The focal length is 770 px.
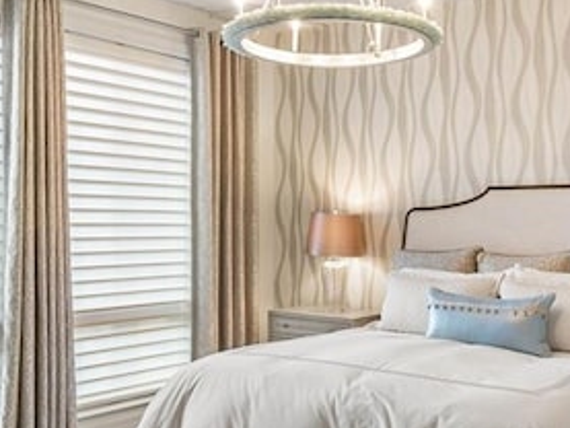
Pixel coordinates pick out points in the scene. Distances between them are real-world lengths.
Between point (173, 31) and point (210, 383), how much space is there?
277 centimetres

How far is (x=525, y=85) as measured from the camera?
4488 millimetres

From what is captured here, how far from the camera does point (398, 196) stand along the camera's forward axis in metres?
5.06

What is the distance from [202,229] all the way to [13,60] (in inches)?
61.4

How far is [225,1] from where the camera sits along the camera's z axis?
5.02 meters

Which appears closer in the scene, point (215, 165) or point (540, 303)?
point (540, 303)

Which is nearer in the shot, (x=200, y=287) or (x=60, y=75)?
(x=60, y=75)

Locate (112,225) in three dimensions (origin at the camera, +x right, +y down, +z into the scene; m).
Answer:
(-1.03, 0.07, 4.80)

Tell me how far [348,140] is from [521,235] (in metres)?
1.45

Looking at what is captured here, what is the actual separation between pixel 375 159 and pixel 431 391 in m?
2.77

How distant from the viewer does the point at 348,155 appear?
17.4 feet

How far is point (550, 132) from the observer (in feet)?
14.4

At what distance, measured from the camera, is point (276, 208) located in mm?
5667

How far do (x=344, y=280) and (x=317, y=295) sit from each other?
241 mm

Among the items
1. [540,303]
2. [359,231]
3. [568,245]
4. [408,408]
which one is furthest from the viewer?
[359,231]

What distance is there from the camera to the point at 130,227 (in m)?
4.92

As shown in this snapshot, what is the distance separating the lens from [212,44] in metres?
5.19

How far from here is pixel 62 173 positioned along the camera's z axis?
4333 millimetres

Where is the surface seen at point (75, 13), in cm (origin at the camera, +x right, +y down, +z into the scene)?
(-119, -115, 461)

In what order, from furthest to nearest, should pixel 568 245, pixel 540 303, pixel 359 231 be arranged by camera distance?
pixel 359 231, pixel 568 245, pixel 540 303

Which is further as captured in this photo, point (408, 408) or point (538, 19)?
point (538, 19)

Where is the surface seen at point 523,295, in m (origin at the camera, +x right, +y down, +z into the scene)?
(1.15, 0.39, 3.62)

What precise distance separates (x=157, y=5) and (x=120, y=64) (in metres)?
0.47
